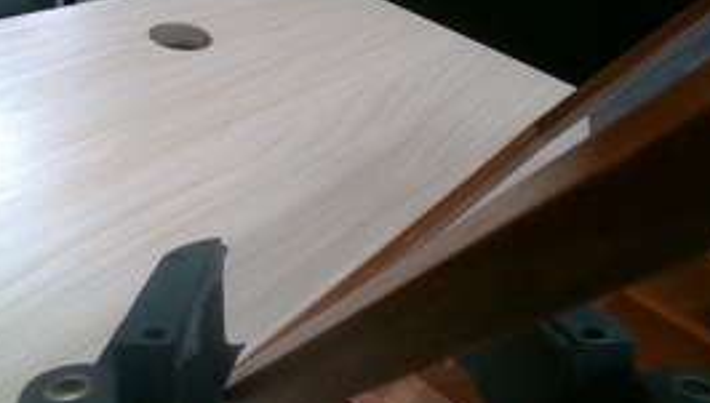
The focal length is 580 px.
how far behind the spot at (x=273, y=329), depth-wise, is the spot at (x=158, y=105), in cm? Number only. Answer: 11.8
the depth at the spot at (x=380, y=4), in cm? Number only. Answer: 61.6
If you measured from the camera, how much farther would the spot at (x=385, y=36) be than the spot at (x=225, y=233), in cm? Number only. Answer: 26.0
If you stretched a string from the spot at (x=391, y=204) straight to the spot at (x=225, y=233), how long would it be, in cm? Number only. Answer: 10.5
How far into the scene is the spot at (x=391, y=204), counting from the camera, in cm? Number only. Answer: 35.1
